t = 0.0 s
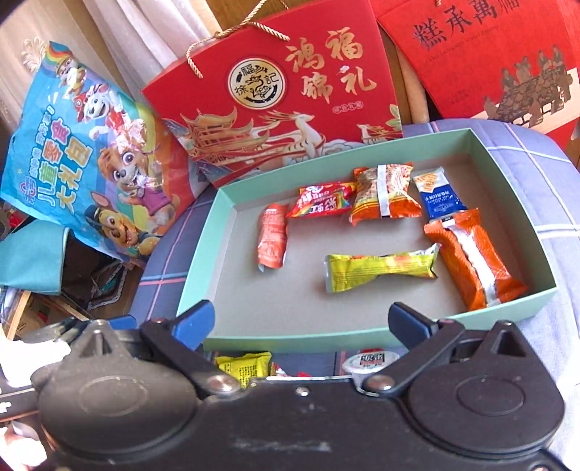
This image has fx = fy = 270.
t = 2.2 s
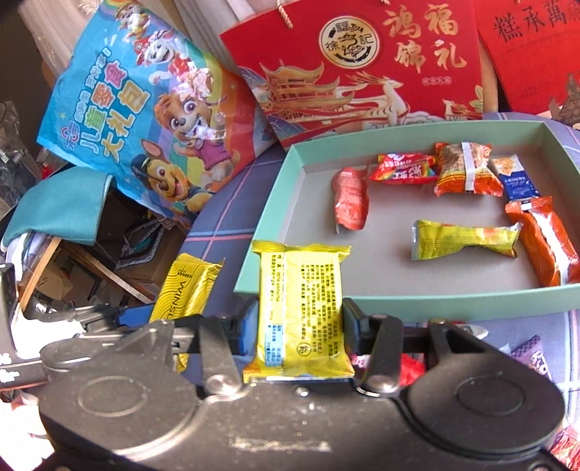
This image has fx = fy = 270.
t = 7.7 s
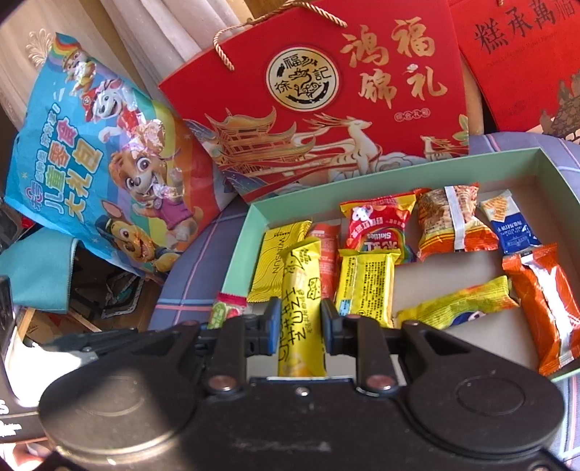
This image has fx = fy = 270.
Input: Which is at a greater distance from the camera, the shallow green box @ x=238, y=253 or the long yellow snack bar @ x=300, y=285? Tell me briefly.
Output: The shallow green box is more distant.
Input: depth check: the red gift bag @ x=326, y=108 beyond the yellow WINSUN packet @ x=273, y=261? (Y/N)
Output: N
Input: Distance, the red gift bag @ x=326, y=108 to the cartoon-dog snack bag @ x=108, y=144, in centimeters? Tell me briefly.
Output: approx 34.1 centimeters
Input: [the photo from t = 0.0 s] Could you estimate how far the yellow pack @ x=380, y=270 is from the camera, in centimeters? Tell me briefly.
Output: I'd say 24.6 centimeters.
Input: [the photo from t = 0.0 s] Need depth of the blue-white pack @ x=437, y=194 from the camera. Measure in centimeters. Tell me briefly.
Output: Roughly 28.8 centimeters from the viewpoint.
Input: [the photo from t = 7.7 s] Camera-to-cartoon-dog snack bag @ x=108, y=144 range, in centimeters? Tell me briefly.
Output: It's 33.0 centimeters away.
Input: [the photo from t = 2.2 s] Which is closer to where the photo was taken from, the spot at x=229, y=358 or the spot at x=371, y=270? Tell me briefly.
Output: The spot at x=229, y=358 is closest.
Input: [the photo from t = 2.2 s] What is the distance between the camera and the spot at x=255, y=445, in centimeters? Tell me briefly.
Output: Estimated at 3.8 centimeters.
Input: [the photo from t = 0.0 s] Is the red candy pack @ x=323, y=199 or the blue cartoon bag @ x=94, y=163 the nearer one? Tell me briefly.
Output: The red candy pack sits closer.
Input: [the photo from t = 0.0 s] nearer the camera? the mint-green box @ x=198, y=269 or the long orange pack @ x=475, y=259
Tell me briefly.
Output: The long orange pack is nearer.
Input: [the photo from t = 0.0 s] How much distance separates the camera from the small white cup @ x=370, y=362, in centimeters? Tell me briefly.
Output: 20.4 centimeters, roughly.
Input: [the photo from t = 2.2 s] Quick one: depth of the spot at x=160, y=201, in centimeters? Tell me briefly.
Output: It's 52.2 centimeters away.
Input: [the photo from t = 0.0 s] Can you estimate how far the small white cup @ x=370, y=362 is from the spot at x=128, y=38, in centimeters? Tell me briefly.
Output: I get 55.5 centimeters.
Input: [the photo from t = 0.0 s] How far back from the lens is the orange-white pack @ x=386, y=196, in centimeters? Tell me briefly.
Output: 28.0 centimeters.
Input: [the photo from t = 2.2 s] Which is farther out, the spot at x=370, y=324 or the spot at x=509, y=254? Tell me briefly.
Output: Looks like the spot at x=509, y=254.
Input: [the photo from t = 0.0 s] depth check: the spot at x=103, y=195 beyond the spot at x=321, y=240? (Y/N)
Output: Y
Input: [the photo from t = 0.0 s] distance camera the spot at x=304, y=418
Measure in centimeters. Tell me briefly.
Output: 4.5 centimeters from the camera.
